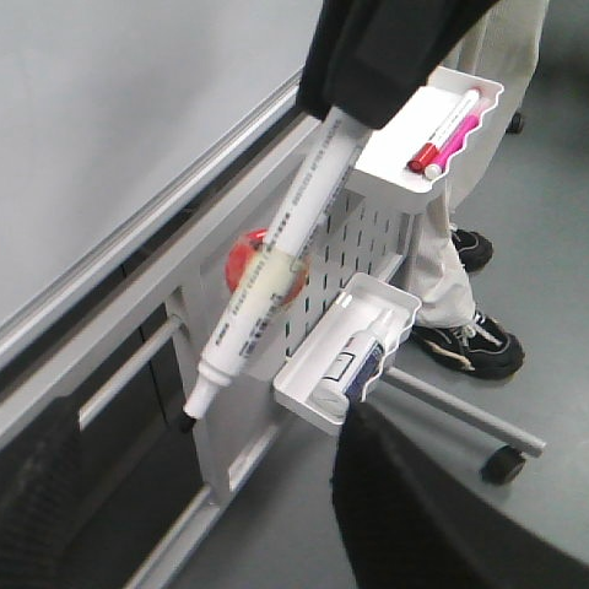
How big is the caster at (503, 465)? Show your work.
True size ≈ 7.7 cm
Edge pixels: (488, 481), (518, 451)
Size in the image = sqrt((518 - 488)^2 + (481 - 451)^2) = 42 px
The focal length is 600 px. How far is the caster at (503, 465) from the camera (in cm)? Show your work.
Depth = focal length * true size / size in the image = 600 * 7.7 / 42 = 110.0 cm
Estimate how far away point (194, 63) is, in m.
0.313
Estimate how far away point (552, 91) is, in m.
1.878
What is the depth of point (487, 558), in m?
0.068
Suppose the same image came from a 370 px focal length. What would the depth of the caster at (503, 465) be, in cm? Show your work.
Depth = focal length * true size / size in the image = 370 * 7.7 / 42 = 67.8 cm
